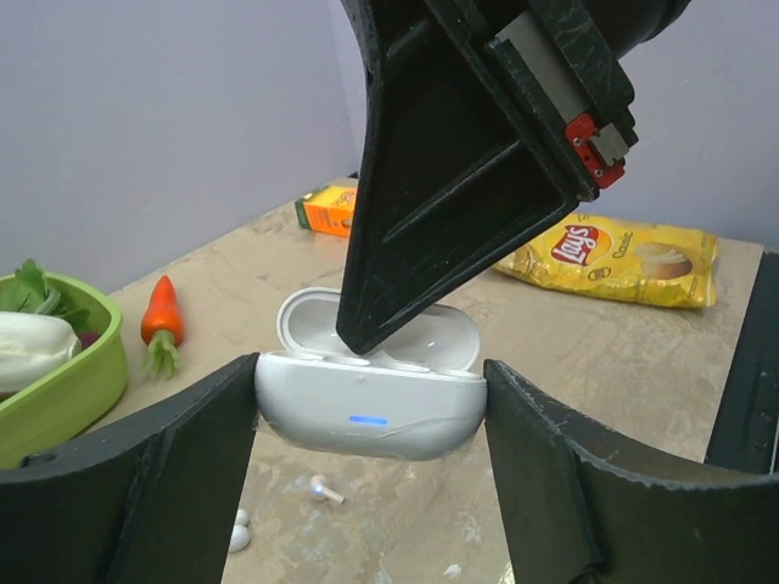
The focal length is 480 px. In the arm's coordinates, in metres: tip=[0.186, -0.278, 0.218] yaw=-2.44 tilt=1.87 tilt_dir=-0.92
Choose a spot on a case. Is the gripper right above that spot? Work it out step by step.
Case: pixel (413, 411)
Spot straight below the gripper: below the picture
Offset right in the picture ≈ 0.013 m
Offset up in the picture ≈ -0.022 m, after correcting for the viewing angle (in raw pixels, the point is above the landing spot)
Picture right, in the arm's axes = (cos(yaw), sin(yaw)) = (cos(-2.44), sin(-2.44)) = (-0.764, -0.645)
Picture up, in the arm's axes = (-sin(yaw), cos(yaw)) = (0.645, -0.764)
Move = offset right × picture right + offset up × picture up = 0.013 × (-0.764, -0.645) + (-0.022) × (0.645, -0.764) = (-0.024, 0.008) m
Target = tip + move = (0.186, -0.278) + (-0.024, 0.008) = (0.162, -0.270) m
Distance to move = √((-0.024)² + 0.008²) = 0.025 m
Lined up (within 0.02 m)? 0.025 ≥ 0.02, so no
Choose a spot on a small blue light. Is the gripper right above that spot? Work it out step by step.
Small blue light: pixel (368, 421)
Spot straight below the gripper: below the picture
Offset right in the picture ≈ 0.001 m
Offset up in the picture ≈ -0.024 m, after correcting for the viewing angle (in raw pixels, the point is above the landing spot)
Picture right, in the arm's axes = (cos(yaw), sin(yaw)) = (cos(-2.44), sin(-2.44)) = (-0.764, -0.645)
Picture up, in the arm's axes = (-sin(yaw), cos(yaw)) = (0.645, -0.764)
Move = offset right × picture right + offset up × picture up = 0.001 × (-0.764, -0.645) + (-0.024) × (0.645, -0.764) = (-0.016, 0.018) m
Target = tip + move = (0.186, -0.278) + (-0.016, 0.018) = (0.170, -0.260) m
Distance to move = √((-0.016)² + 0.018²) = 0.024 m
Lined up (within 0.02 m)? 0.024 ≥ 0.02, so no
